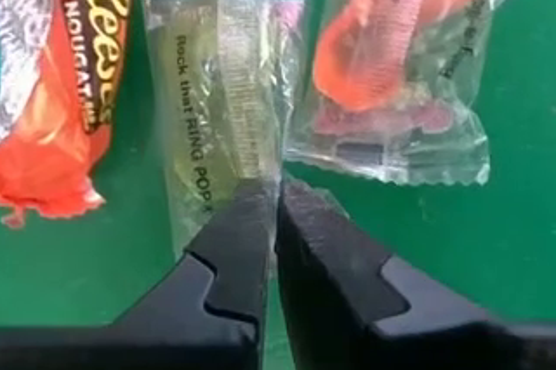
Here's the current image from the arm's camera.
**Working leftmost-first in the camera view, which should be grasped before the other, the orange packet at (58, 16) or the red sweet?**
The orange packet.

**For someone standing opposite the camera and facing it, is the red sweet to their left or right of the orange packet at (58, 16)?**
Left.

